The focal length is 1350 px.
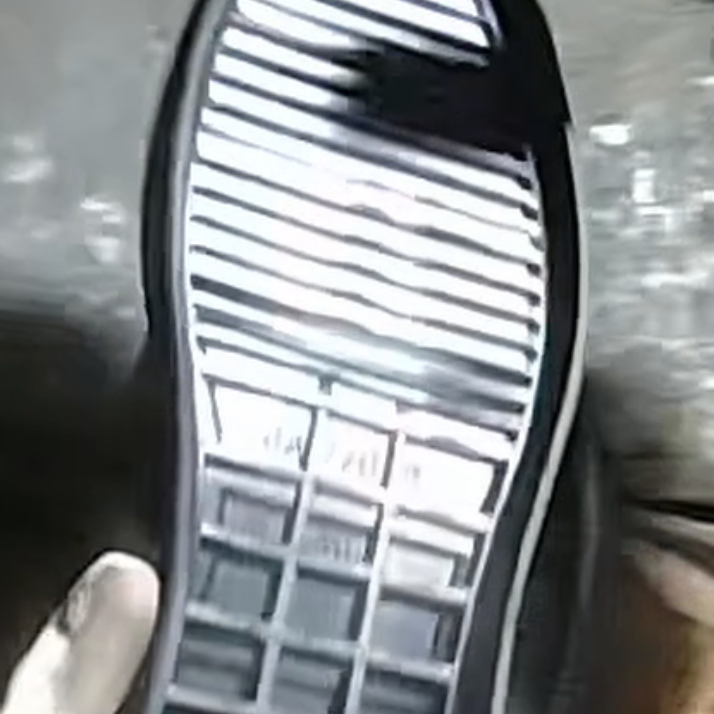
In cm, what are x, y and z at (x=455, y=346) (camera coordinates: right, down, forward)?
(2.2, -0.2, 31.0)

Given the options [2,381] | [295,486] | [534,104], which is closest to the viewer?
[295,486]

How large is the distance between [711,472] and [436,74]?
0.752 feet

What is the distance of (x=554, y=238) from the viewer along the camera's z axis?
1.029 ft

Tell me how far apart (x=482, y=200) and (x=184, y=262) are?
0.074m

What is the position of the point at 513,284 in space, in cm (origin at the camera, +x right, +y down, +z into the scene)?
(3.6, -1.6, 31.8)

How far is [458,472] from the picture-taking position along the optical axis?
0.985 feet

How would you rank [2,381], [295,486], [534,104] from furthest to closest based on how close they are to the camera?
[2,381] > [534,104] > [295,486]

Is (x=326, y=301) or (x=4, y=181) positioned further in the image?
(x=4, y=181)

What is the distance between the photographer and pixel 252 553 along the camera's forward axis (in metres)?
0.282

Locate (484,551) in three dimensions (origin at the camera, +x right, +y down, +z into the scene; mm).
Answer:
(27, 42, 292)

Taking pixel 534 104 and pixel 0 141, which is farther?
pixel 0 141

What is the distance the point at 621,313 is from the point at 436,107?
0.643ft

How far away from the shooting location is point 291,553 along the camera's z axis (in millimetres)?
283

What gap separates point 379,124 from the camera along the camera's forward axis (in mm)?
317

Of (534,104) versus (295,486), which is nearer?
(295,486)

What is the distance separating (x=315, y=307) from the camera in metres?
0.303

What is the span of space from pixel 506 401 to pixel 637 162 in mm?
256

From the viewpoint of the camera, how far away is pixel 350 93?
1.036 ft

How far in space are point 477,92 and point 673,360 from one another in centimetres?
20.1

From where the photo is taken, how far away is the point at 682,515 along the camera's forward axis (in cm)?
50.4

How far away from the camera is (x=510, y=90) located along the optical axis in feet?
1.064

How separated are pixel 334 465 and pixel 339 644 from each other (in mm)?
38
